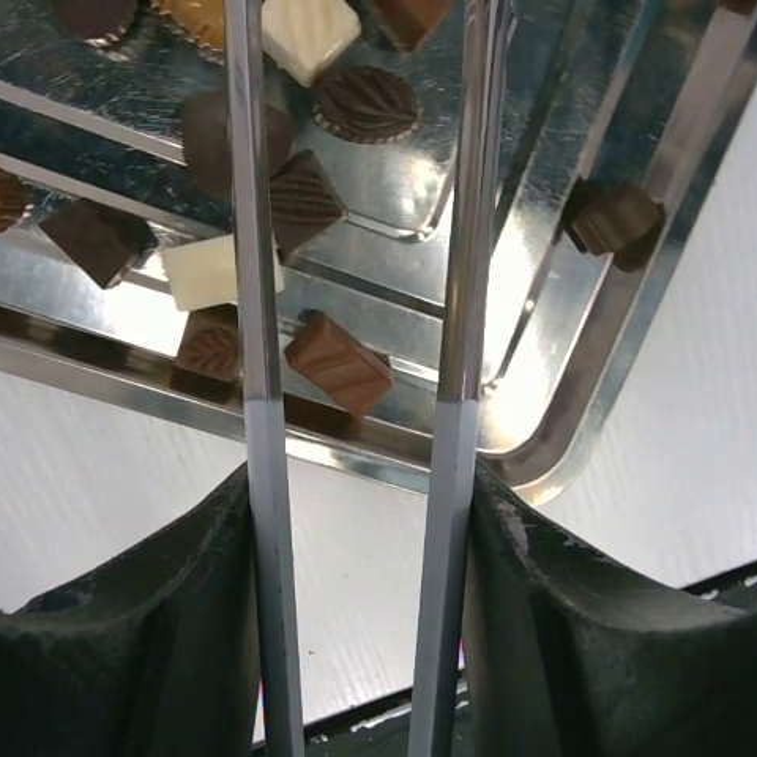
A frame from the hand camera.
Query: Horizontally in the photo, is the path from the brown cube near (330, 358) to the white cube near (201, 264) to the right or to the left?
Result: Left.
Query: Is the brown cube near (330, 358) over 0.85 centimeters across?
Result: Yes.
